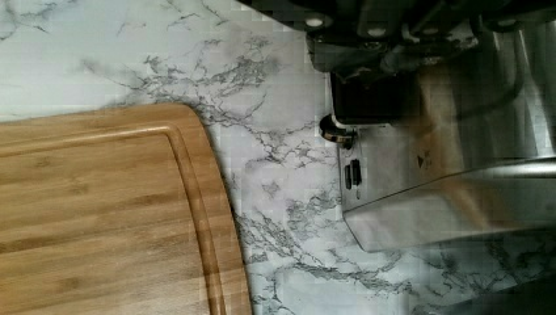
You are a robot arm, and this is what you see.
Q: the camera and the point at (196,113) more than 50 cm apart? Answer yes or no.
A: No
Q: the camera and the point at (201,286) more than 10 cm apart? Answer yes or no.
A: Yes
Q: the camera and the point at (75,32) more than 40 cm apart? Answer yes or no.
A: No
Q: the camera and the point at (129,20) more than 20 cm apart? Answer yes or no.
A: Yes
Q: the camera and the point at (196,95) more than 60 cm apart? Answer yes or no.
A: No
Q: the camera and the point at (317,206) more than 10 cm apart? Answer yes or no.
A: Yes
